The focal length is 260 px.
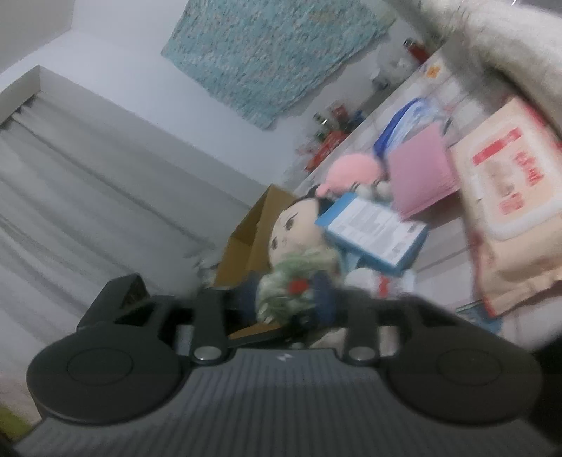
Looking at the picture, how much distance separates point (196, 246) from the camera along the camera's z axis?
1.699 meters

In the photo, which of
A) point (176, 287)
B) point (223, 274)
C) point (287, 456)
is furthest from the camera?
point (176, 287)

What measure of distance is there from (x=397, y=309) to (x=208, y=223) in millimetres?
1738

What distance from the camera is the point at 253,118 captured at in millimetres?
1763

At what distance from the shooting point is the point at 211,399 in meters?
0.045

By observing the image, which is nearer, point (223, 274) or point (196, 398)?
point (196, 398)

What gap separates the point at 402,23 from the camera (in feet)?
3.315

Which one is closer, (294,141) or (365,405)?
(365,405)

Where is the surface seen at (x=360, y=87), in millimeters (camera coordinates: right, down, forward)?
(495, -943, 1517)

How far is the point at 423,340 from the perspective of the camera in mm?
59

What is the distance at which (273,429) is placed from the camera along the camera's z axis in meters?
0.038

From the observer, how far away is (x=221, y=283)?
76.7 cm

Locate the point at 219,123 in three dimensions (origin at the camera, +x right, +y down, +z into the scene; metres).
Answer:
(-0.489, -0.782, 1.787)

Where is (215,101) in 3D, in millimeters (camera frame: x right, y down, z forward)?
(-503, -910, 1674)

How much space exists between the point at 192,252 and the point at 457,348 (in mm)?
1765

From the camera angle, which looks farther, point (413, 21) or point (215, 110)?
point (215, 110)

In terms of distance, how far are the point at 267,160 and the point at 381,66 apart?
3.605 feet

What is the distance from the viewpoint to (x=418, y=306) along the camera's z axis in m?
0.077

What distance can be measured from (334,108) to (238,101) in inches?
26.57

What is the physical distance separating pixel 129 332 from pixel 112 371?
0.015 meters

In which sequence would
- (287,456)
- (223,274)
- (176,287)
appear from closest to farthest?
(287,456) < (223,274) < (176,287)

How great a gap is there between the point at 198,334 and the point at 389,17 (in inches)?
65.71

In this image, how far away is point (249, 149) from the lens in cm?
191.7
